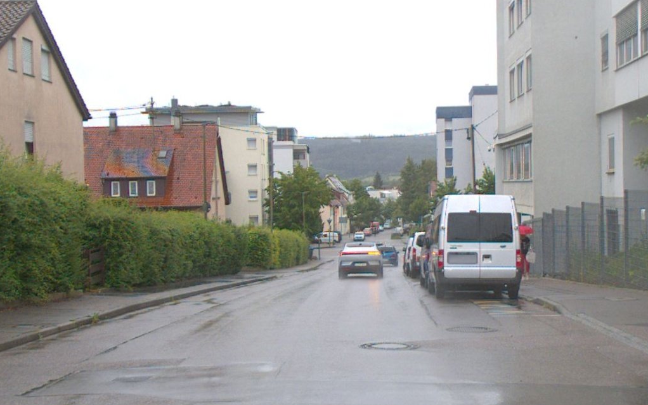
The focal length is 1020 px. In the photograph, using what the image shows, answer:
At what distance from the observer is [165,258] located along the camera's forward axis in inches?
1294

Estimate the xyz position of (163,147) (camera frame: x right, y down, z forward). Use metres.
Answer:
(-10.87, -3.51, 70.09)

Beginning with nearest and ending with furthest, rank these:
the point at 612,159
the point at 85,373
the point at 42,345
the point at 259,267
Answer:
the point at 85,373 → the point at 42,345 → the point at 612,159 → the point at 259,267

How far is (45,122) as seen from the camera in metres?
35.2

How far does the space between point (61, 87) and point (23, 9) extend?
4.03 meters

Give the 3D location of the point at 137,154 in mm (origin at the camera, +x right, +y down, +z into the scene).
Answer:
(-12568, -3079, 69700)

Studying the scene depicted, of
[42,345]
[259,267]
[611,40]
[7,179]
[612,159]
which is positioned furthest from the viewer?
[259,267]

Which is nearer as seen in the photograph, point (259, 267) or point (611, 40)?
point (611, 40)

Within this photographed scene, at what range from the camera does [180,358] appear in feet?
42.3

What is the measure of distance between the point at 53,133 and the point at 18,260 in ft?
53.2

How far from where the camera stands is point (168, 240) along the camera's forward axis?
108 feet

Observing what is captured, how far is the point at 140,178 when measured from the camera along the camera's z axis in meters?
67.3

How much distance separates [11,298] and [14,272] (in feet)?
1.63

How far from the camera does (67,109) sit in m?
37.9

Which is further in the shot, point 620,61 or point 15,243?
point 620,61

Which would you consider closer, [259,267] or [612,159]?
[612,159]

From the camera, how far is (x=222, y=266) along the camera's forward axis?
45325 millimetres

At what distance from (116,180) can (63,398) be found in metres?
58.5

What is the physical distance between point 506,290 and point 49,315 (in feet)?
34.0

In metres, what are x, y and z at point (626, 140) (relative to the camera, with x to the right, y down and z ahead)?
(11.79, -2.31, 39.46)

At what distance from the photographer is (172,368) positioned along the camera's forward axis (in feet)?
39.2

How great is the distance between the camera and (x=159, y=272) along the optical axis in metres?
31.8

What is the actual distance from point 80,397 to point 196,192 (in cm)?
5791
